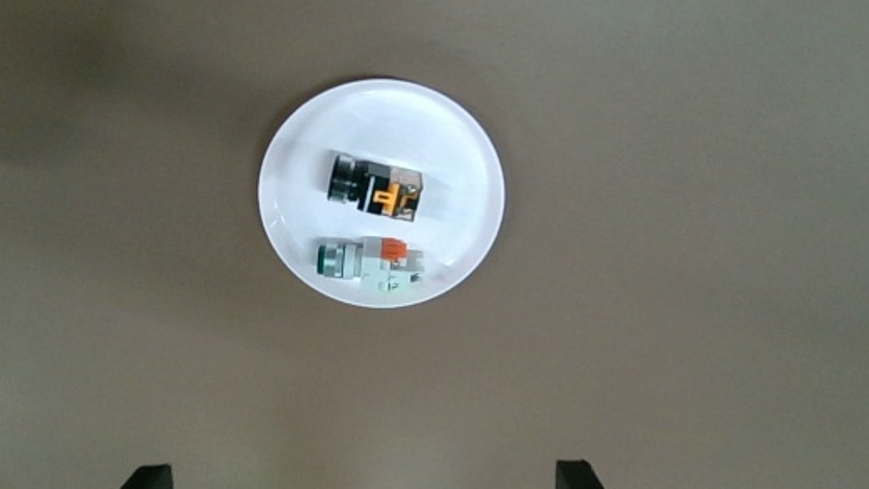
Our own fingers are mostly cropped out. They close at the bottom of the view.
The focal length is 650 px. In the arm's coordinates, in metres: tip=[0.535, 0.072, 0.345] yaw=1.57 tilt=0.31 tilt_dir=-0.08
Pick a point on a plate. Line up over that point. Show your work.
Plate: at (397, 123)
Going straight down, the gripper lands at: (397, 129)
Offset right in the image ≈ 0.000 m
Offset up in the image ≈ 0.005 m
Image right, in the arm's axes = (cos(yaw), sin(yaw)) = (cos(1.57), sin(1.57)) = (0.001, 1.000)
Image up, in the arm's axes = (-sin(yaw), cos(yaw)) = (-1.000, 0.001)
Move = offset right × image right + offset up × image up = 0.000 × (0.001, 1.000) + 0.005 × (-1.000, 0.001) = (-0.005, 0.000) m
New position = tip + move = (0.535, 0.072) + (-0.005, 0.000) = (0.530, 0.072) m
Distance to move = √((-0.005)² + 0.000²) = 0.005 m
Lined up to begin with (within 0.02 m)? 0.005 < 0.02, so yes
